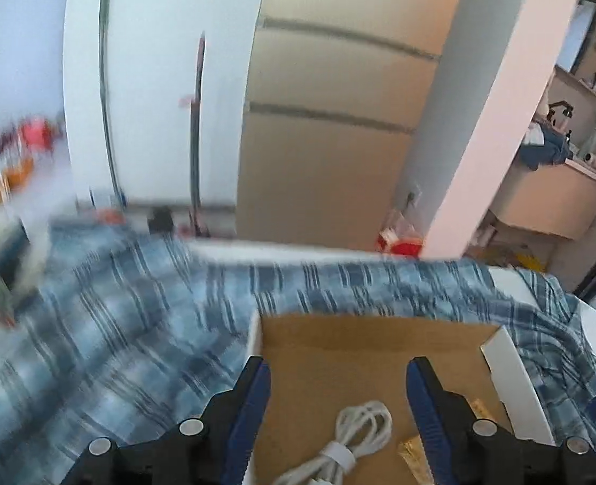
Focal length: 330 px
The picture puts the spot at pixel (454, 214) at a depth of 1250 mm.
From the lens, the spot at pixel (79, 177) is about 1425 mm away.
In this image, the depth of the spot at pixel (157, 146) is roughly 1403 mm.
